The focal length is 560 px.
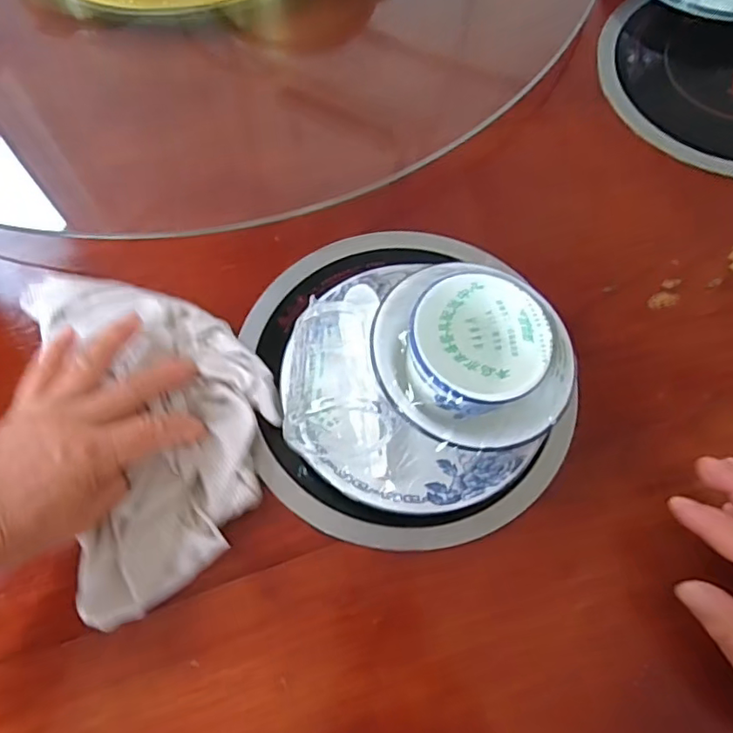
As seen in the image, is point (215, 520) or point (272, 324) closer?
point (215, 520)

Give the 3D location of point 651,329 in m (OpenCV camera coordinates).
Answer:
(0.187, -0.023, 0.387)

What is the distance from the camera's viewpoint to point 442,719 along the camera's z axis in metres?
0.290

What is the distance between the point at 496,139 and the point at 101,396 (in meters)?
0.348

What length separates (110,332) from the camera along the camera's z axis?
1.047ft

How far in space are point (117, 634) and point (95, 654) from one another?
15 millimetres

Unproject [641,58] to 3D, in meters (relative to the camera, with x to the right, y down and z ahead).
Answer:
(0.232, -0.260, 0.514)

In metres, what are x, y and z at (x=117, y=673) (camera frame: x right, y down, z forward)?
(-0.138, 0.170, 0.287)

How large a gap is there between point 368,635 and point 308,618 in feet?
0.113

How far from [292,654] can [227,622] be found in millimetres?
40

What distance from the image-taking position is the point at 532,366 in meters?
0.293

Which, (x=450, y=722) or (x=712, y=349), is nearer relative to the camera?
(x=450, y=722)

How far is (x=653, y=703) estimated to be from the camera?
29.6 cm

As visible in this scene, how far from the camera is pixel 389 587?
313 mm

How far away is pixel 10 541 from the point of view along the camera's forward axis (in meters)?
0.248

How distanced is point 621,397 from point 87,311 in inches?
13.74

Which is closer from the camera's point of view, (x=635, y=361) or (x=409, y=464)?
(x=409, y=464)

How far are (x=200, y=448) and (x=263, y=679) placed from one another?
0.442 feet

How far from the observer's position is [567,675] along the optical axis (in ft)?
0.958

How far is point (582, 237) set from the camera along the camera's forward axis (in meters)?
0.411

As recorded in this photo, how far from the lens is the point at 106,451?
280 mm
